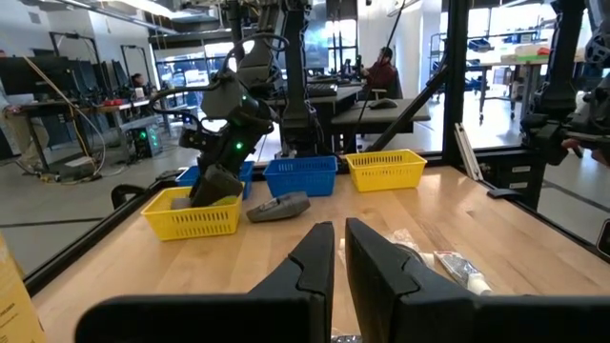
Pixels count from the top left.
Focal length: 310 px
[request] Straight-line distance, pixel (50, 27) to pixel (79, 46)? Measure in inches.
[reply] ~16.2 in
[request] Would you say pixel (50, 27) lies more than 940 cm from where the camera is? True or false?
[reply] false
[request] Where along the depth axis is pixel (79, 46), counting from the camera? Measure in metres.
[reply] I'd estimate 3.901 m.
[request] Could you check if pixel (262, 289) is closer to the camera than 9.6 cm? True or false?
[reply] true
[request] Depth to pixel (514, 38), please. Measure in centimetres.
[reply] Depth: 351.0 cm.
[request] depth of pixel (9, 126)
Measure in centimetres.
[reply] 339.3 cm or so.
